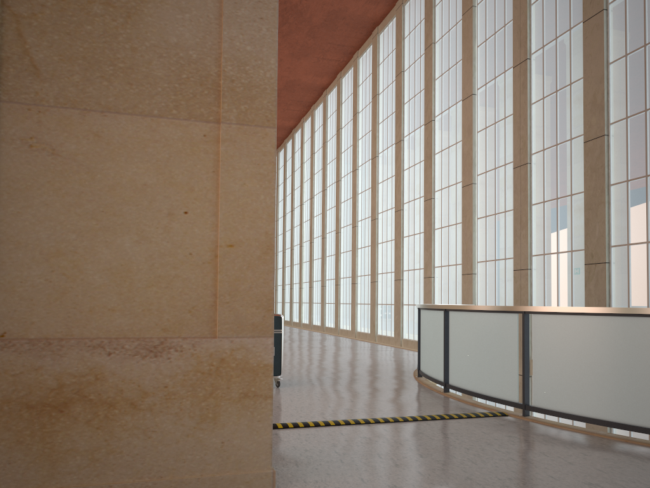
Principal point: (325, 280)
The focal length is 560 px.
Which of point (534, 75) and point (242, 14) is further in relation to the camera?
point (534, 75)

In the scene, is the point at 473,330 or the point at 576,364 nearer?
the point at 576,364

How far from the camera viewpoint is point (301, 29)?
32102 millimetres

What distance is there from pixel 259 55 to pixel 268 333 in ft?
8.98

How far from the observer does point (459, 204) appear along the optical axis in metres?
23.0

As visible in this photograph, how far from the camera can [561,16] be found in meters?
17.4

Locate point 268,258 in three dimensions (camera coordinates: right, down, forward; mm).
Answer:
(-557, -221, 5510)

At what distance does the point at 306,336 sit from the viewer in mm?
29279

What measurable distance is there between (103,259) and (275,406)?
17.1 ft

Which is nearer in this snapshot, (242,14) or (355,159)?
(242,14)

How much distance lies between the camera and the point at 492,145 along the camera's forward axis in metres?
20.8

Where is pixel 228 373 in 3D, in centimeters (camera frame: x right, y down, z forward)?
(-92, 88, 536)

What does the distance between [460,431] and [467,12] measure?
19.7 metres

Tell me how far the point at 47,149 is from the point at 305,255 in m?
41.4

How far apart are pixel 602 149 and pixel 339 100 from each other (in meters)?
24.9

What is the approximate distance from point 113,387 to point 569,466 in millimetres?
4909

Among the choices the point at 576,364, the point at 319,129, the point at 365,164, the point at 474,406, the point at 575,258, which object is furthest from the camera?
the point at 319,129

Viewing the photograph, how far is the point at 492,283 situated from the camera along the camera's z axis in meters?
20.6

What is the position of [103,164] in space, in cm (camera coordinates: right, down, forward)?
(-202, -106, 513)

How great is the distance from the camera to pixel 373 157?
31781 mm

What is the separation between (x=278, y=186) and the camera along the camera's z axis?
2230 inches

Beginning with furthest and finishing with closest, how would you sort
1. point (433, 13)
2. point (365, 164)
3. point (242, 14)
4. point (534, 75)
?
point (365, 164) → point (433, 13) → point (534, 75) → point (242, 14)

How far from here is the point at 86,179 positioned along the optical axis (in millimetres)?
5082
